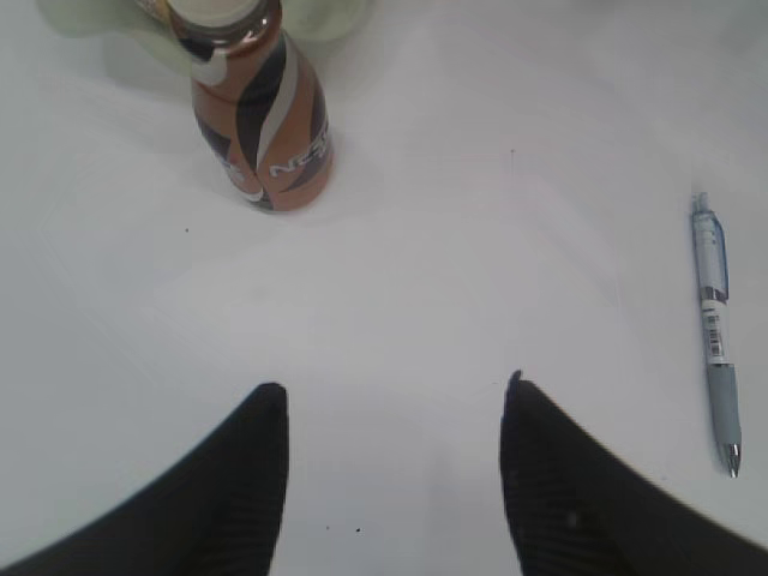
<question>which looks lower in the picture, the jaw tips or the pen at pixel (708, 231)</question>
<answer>the jaw tips</answer>
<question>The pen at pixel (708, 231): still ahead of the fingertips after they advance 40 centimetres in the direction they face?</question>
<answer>no</answer>
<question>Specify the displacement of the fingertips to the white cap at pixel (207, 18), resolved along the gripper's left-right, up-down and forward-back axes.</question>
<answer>left: 5.7 centimetres / up: 7.9 centimetres / forward: 9.7 centimetres</answer>
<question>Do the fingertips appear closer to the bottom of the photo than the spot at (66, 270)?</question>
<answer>yes</answer>
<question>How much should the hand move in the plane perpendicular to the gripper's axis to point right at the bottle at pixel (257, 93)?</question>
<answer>left: 5.0 centimetres / up: 5.5 centimetres</answer>
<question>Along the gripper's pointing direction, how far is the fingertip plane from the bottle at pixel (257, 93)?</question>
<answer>roughly 12.8 centimetres</answer>
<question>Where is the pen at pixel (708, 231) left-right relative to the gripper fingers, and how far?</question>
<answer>right: 17.4 centimetres</answer>
